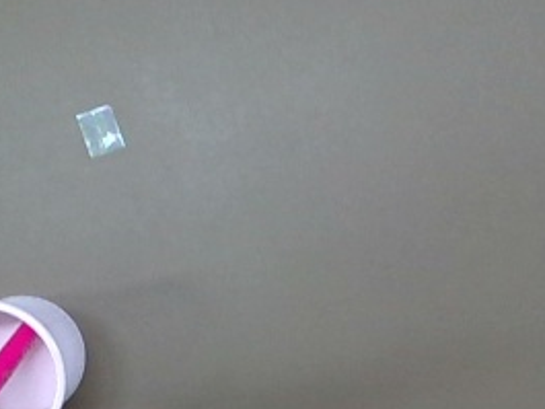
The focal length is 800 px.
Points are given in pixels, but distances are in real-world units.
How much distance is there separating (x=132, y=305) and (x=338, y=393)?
0.154 meters

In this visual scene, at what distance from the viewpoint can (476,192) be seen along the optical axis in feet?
1.825

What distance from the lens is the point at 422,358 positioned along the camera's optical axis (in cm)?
54.8

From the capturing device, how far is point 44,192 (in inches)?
20.87

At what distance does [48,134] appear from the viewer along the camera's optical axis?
1.746ft

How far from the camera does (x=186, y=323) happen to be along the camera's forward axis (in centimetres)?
53.5

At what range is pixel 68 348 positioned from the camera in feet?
1.557

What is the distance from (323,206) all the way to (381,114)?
0.074m

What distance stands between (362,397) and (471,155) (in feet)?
0.600

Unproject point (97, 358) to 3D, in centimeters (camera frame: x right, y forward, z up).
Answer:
(-11.8, 52.9, -10.4)

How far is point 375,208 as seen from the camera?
21.64 inches

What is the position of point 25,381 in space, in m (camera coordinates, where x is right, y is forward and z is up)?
(-0.163, 0.512, -0.117)

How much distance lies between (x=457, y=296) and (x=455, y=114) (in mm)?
125

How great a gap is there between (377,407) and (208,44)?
0.272 m

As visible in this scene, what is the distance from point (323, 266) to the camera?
545mm

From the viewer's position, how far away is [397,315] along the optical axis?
1.798 ft

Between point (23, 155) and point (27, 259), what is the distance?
6.9 centimetres

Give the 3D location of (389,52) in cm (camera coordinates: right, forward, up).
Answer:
(7.9, 55.4, 10.1)
